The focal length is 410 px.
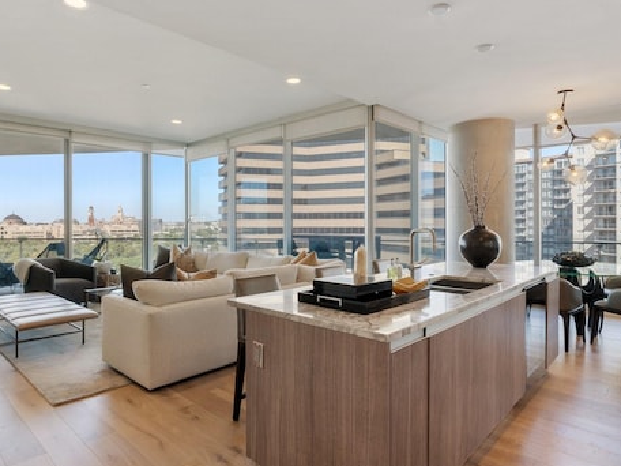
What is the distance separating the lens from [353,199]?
5.86 metres

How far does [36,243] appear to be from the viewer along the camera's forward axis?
20.1ft

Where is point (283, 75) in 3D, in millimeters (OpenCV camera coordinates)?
(-302, -1719, 4417)

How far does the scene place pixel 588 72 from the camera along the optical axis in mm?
4048

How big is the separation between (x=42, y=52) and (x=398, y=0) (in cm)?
321

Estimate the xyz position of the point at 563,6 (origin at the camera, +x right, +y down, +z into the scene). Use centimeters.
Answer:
(159, -145, 274)

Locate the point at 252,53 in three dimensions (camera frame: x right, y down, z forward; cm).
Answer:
(-48, -146, 327)

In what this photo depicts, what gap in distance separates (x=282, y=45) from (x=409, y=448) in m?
2.81

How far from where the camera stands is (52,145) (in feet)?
20.4

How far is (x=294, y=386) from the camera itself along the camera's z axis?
68.5 inches

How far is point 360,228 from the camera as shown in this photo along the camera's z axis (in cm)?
579

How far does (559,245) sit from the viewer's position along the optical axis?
656cm

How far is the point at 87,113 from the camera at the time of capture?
569 cm

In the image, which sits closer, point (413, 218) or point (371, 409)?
point (371, 409)

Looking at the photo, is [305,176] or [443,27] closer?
[443,27]

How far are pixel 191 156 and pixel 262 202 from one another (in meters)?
2.23

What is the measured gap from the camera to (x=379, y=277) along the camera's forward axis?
7.59 ft

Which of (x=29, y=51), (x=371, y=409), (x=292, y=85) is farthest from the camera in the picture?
(x=292, y=85)

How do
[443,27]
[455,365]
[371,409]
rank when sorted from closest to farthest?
[371,409]
[455,365]
[443,27]

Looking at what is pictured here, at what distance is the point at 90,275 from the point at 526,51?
19.5 feet

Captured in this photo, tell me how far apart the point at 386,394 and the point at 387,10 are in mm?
2353

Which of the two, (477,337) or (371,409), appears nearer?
(371,409)

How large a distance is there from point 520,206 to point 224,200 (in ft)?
15.8
